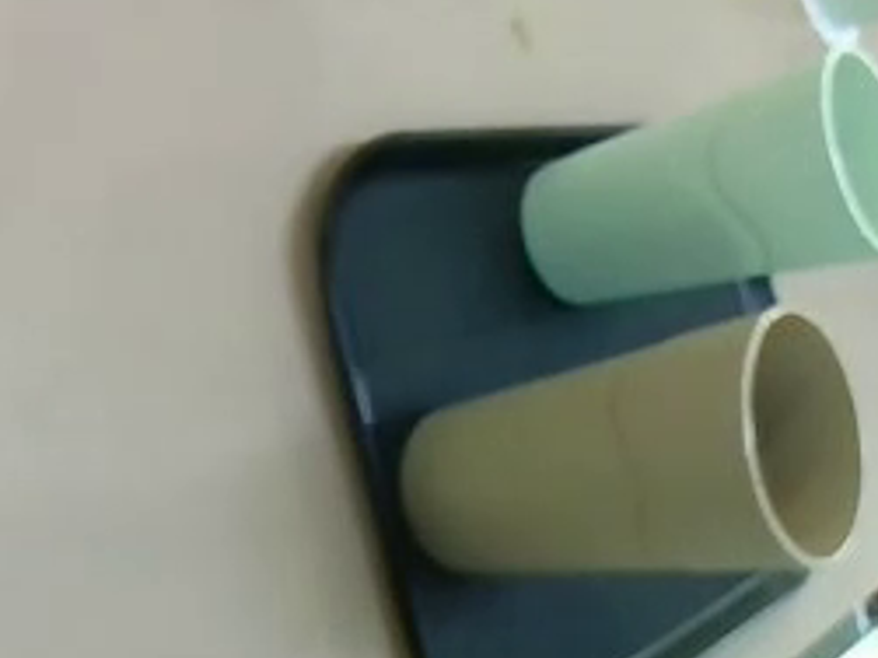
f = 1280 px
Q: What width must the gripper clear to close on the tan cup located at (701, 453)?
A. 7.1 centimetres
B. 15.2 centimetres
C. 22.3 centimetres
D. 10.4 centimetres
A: A
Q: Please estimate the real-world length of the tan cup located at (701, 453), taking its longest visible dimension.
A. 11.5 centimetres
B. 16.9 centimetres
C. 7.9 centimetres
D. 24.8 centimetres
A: B
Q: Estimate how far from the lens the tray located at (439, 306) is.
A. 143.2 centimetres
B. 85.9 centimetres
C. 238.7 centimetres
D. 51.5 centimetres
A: D
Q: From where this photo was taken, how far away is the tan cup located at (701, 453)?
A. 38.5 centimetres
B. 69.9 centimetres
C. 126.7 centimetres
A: A
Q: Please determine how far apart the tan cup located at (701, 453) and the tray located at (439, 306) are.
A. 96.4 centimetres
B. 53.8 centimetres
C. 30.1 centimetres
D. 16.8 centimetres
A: D
